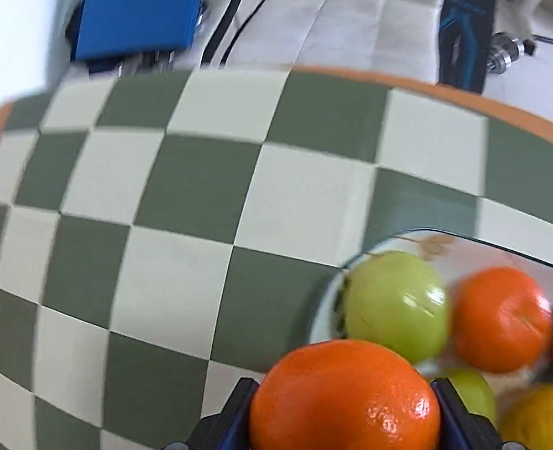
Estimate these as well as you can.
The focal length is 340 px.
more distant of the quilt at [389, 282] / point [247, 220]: No quilt in this image
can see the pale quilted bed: No
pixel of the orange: [344, 431]
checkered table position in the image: [185, 206]
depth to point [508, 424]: 14.0 centimeters
